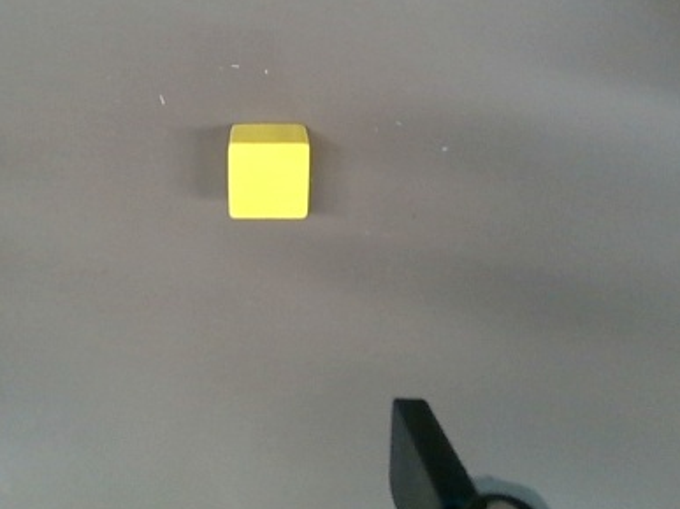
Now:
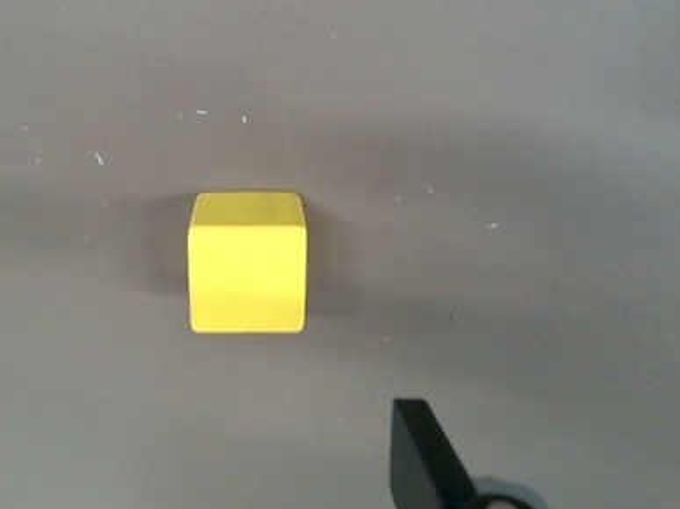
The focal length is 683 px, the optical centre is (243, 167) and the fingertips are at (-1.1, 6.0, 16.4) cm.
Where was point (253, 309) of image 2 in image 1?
[273, 202]
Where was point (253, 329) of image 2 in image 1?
[272, 216]
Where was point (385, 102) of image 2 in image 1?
[369, 61]
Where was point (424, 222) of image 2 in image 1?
[396, 147]
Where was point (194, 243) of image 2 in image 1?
[231, 158]
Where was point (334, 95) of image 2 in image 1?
[332, 55]
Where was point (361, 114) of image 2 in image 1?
[351, 69]
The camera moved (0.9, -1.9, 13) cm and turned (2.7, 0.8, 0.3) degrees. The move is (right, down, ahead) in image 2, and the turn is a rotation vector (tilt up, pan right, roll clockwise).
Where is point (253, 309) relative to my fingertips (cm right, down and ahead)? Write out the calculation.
Same point in image 1: (273, 202)
Lens distortion: small
Corrected for the turn = (273, 202) rotated by (-2.7, -0.8, -0.3) degrees = (264, 234)
Shift in y = 234 - 309 = -75 px
Pixels from centre = 234 - 167 = 67 px
Depth = (focal length * move down - pixels from centre * move ahead) / shift = (683 * (-1.9) - 67 * 13) / (-75) = (-1297.7 - 871) / (-75) = -2168.7 / (-75) = 28.9 cm
Right of the camera = (x - centre x) * depth / focal length = (253 - 243) * 28.9 / 683 = 0.4 cm
Down from the camera = (y - centre y) * depth / focal length = (309 - 167) * 28.9 / 683 = 6.0 cm
From the fingertips = (right, down, depth) - fingertips = (0.4, 6.0, 28.9) - (-1.1, 6.0, 16.4) = (1.5, 0.0, 12.5) cm
Between the fingers? no
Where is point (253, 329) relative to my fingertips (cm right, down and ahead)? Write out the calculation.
Same point in image 1: (272, 216)
Lens distortion: small
Corrected for the turn = (272, 216) rotated by (-2.7, -0.8, -0.3) degrees = (263, 248)
Shift in y = 248 - 329 = -81 px
Pixels from centre = 248 - 167 = 81 px
Depth = (focal length * move down - pixels from centre * move ahead) / shift = (683 * (-1.9) - 81 * 13) / (-81) = (-1297.7 - 1053) / (-81) = -2350.7 / (-81) = 29.0 cm
Right of the camera = (x - centre x) * depth / focal length = (253 - 243) * 29.0 / 683 = 0.4 cm
Down from the camera = (y - centre y) * depth / focal length = (329 - 167) * 29.0 / 683 = 6.9 cm
From the fingertips = (right, down, depth) - fingertips = (0.4, 6.9, 29.0) - (-1.1, 6.0, 16.4) = (1.5, 0.9, 12.6) cm
Between the fingers? no
